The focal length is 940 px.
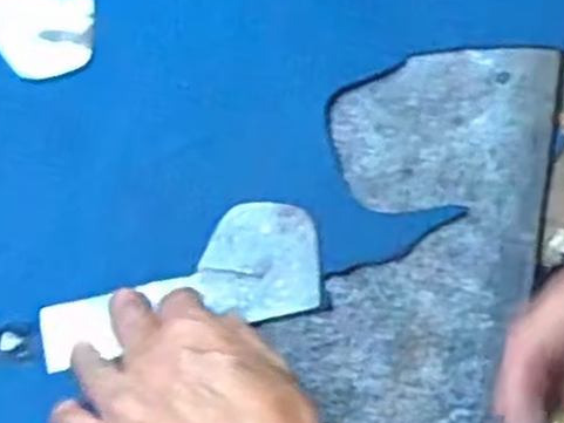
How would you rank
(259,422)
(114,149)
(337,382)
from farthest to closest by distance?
(114,149)
(337,382)
(259,422)

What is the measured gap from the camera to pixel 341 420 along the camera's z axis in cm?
44.2

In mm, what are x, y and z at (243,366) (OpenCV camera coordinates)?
(-15, 60, 364)

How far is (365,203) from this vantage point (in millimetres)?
487

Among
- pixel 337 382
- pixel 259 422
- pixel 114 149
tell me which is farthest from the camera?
pixel 114 149

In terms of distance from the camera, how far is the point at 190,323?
1.242 feet

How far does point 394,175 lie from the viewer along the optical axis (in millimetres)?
492

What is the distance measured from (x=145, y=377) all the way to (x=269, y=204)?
0.474 feet

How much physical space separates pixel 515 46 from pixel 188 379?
0.896ft

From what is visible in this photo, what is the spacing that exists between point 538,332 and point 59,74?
30.6 cm

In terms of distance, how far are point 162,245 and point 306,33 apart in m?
0.153

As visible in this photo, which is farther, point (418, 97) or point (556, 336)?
point (418, 97)

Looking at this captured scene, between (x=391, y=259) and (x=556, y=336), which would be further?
(x=391, y=259)

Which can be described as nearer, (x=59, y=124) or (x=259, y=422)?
(x=259, y=422)

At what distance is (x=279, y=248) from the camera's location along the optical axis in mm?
475

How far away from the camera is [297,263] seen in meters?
0.472

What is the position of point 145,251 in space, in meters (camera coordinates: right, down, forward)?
(-0.069, 0.020, 0.476)

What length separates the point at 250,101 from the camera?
0.516 metres

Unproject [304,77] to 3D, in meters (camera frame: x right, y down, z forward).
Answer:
(0.012, -0.075, 0.522)

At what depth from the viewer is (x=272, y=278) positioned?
468 millimetres

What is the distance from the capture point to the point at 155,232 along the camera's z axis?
1.576 ft

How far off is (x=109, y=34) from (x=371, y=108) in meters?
0.157

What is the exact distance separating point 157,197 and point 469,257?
162mm
